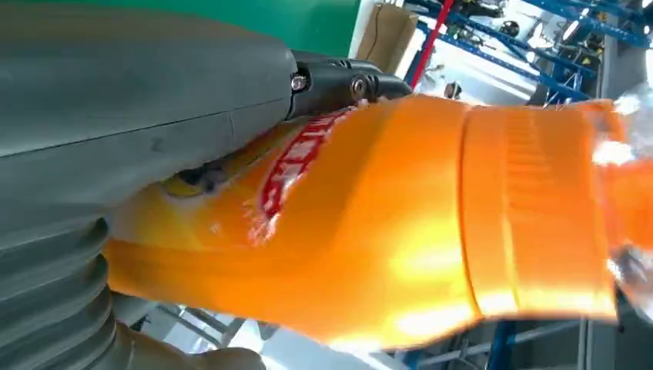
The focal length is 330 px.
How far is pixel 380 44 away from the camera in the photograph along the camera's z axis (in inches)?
41.30
